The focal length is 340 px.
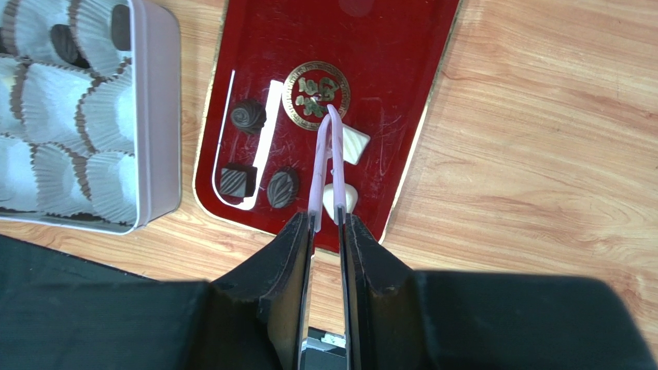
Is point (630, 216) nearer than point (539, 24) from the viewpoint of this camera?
No

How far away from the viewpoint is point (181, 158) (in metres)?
0.298

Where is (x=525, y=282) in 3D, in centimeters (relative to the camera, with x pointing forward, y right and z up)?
(3.4, 2.0, -1.0)

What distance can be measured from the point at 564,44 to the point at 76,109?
15.35 inches

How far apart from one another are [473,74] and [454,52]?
2.2 cm

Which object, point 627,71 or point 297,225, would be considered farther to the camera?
point 627,71

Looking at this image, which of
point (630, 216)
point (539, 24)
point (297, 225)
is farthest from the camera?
point (630, 216)

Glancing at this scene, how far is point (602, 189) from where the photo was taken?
0.874 feet

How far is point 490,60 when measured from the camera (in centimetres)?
25.6

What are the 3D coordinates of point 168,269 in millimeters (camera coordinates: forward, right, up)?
(324, -157, -83)

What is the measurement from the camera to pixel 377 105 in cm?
26.9

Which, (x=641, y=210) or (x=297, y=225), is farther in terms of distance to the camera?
(x=641, y=210)

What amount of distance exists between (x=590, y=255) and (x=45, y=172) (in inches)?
18.37

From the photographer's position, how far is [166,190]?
0.915 feet

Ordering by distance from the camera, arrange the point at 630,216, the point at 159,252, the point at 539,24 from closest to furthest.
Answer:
the point at 539,24, the point at 630,216, the point at 159,252

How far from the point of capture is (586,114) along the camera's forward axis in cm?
25.7

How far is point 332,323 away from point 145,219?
189mm

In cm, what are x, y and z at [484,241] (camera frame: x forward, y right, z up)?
(28.5, 13.2, -4.8)

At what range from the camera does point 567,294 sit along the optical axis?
0.033 metres

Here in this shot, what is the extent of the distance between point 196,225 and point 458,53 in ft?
0.881

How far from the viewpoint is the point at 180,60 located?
282mm

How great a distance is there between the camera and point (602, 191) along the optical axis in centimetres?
26.7

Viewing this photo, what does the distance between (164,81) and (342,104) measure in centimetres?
14.4
